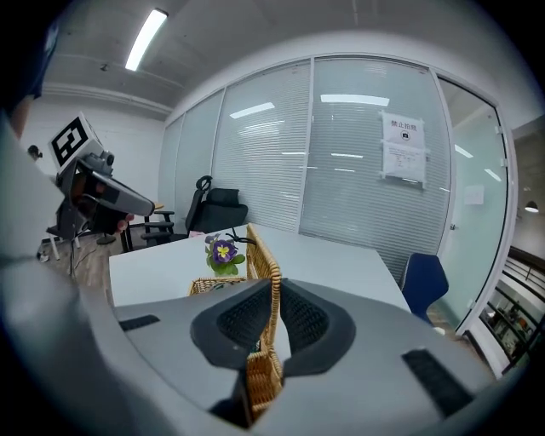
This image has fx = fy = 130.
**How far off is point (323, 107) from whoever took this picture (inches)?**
About 31 in.

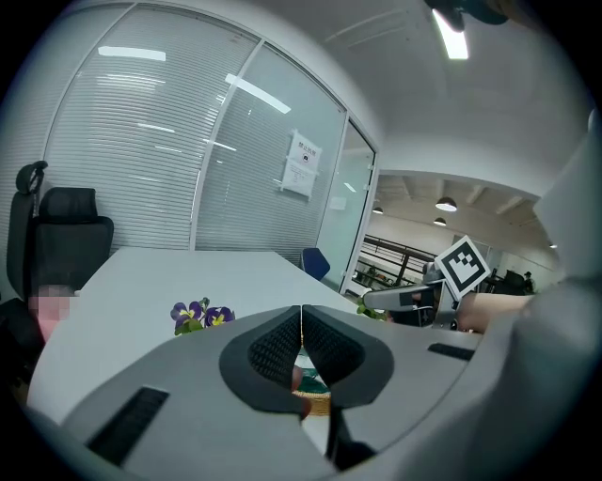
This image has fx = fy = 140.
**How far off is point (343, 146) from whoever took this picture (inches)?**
About 58 in.

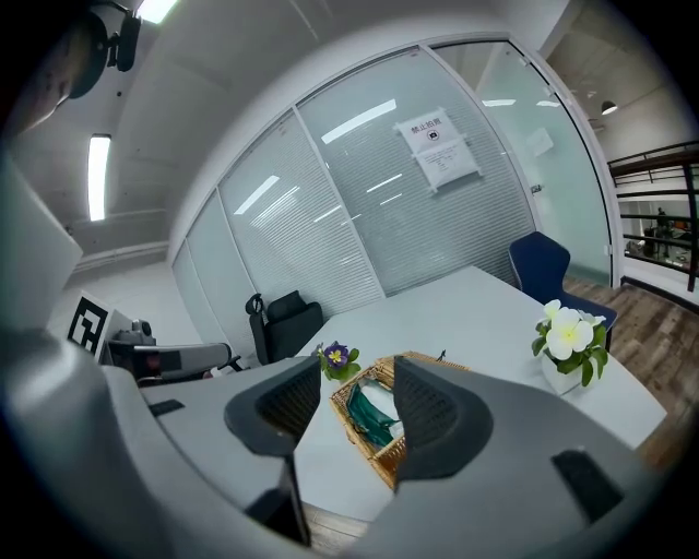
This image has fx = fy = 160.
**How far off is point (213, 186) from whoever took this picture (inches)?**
About 52 in.

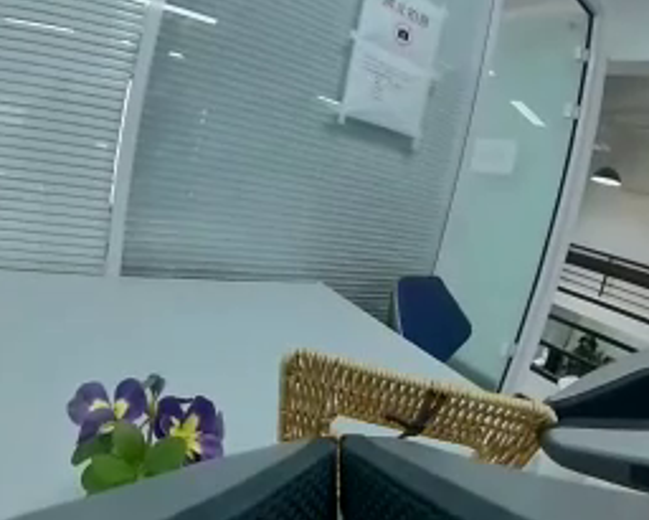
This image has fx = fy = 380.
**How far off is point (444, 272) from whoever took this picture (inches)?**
About 57 in.

